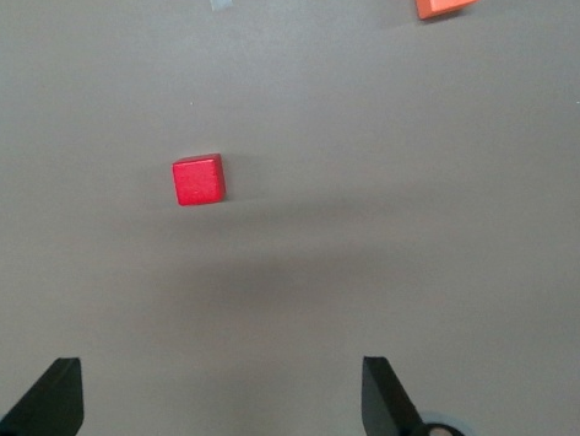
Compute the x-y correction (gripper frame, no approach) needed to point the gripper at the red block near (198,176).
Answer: Left by 5.1 centimeters, up by 4.3 centimeters.
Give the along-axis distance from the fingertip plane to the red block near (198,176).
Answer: 37.3 centimeters.
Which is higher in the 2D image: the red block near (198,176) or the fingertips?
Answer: The red block near (198,176).
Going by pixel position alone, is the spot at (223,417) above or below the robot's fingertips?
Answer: Below.
